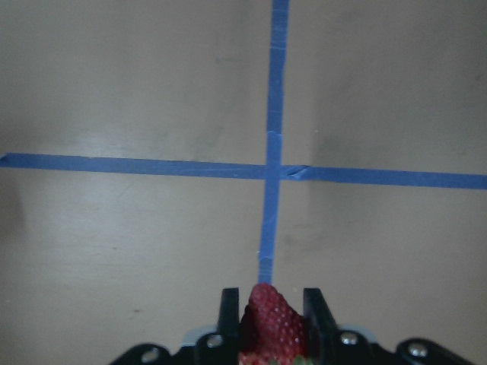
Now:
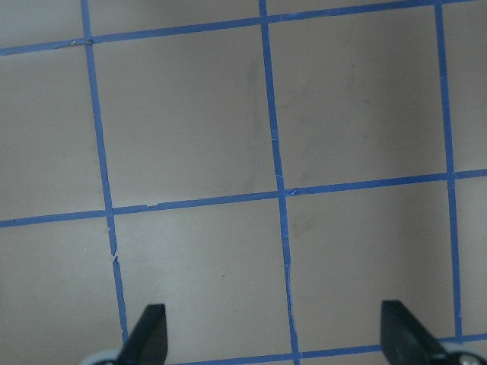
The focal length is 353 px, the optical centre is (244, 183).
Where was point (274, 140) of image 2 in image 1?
[277, 52]
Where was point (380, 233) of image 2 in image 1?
[450, 277]
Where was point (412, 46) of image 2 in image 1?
out of view
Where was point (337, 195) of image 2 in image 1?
[387, 194]
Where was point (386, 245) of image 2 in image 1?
[455, 299]
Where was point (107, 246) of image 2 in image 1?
out of view
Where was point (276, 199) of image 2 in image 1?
[261, 182]
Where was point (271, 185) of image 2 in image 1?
[254, 153]
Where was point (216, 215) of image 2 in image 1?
[132, 196]
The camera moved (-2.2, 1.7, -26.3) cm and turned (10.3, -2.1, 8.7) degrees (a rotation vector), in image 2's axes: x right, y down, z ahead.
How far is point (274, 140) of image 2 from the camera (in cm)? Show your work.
In image 1: (277, 52)
Lens distortion: small
Corrected for the turn = (277, 52) rotated by (-10.3, 2.1, -8.7) degrees = (274, 116)
Shift in y = 116 - 140 = -24 px
Pixels from centre = 116 - 183 = -67 px
Depth = (focal length * move down - pixels from centre * move ahead) / shift = (353 * 1.7 - (-67) * (-26.3)) / (-24) = (600.1 - 1762.1) / (-24) = -1162 / (-24) = 48.4 cm
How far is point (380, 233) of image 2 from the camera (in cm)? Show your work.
In image 1: (450, 277)
Lens distortion: small
Corrected for the turn = (450, 277) rotated by (-10.3, 2.1, -8.7) degrees = (499, 315)
Shift in x = 499 - 380 = 119 px
Pixels from centre = 499 - 244 = 255 px
Depth = (focal length * move right - pixels from centre * move ahead) / shift = (353 * (-2.2) - 255 * (-26.3)) / 119 = (-776.6 - (-6706.5)) / 119 = 5929.9 / 119 = 49.8 cm
